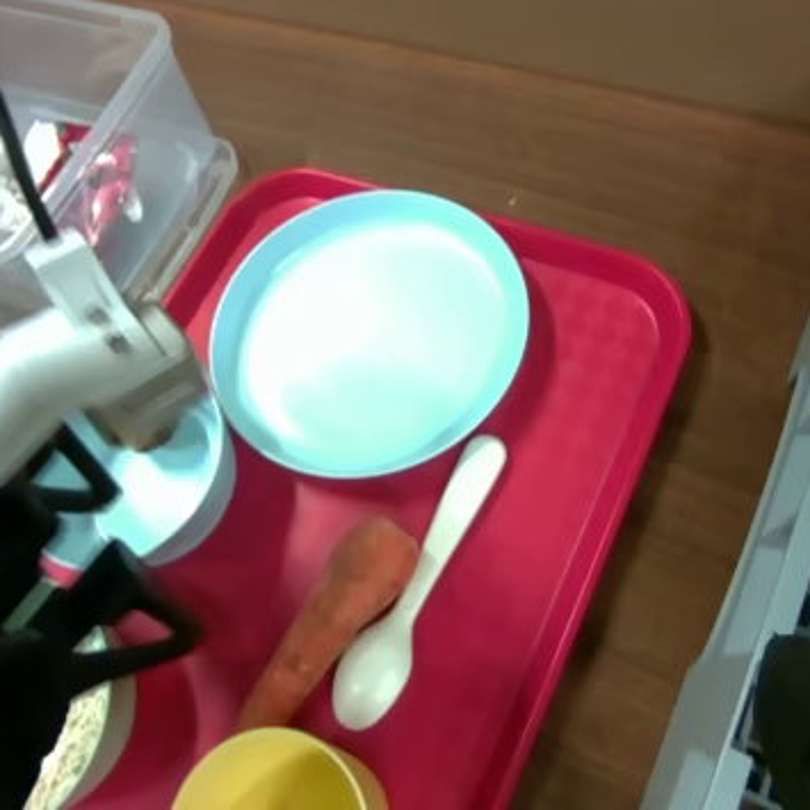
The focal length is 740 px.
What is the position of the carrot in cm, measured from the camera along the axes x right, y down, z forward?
(-1.4, 7.3, 34.1)
